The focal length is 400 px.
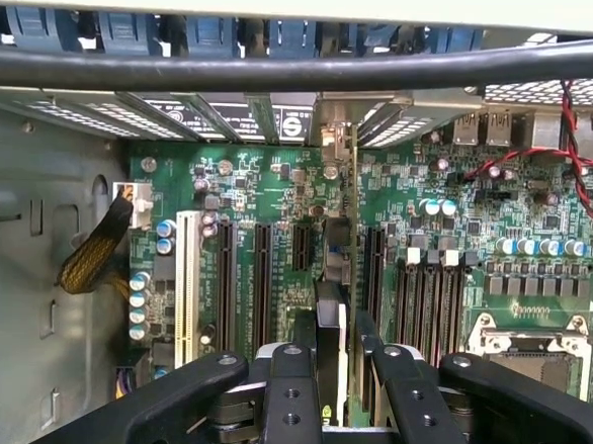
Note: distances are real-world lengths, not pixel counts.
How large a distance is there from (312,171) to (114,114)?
0.109 meters

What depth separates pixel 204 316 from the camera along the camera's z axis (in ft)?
0.730

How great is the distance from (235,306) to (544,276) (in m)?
0.178

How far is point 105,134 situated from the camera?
189 mm

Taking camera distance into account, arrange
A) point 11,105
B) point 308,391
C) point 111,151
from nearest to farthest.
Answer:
point 308,391, point 11,105, point 111,151

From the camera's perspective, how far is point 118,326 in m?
0.227

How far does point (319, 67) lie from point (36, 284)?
142 millimetres

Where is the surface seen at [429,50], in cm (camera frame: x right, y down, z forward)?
(3.4, -4.4, 9.9)

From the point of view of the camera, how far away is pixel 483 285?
0.226 m

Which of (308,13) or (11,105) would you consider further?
(11,105)

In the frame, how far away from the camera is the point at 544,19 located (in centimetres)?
6.9

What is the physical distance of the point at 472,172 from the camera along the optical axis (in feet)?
0.654

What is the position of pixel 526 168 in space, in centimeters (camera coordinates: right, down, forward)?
(13.0, -3.0, 22.2)

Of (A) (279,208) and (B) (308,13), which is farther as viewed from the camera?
(A) (279,208)

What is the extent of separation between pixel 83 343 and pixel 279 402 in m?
0.148

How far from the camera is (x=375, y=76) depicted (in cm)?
8.0

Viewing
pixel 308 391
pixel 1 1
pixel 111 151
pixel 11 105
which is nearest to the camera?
pixel 1 1

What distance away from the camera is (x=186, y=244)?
210 mm

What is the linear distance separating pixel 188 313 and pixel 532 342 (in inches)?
7.73

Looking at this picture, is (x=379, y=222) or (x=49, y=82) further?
(x=379, y=222)

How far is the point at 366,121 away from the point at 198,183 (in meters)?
0.104

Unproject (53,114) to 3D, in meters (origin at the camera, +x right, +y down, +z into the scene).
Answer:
(-0.085, -0.038, 0.139)

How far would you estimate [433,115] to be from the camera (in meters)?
0.123
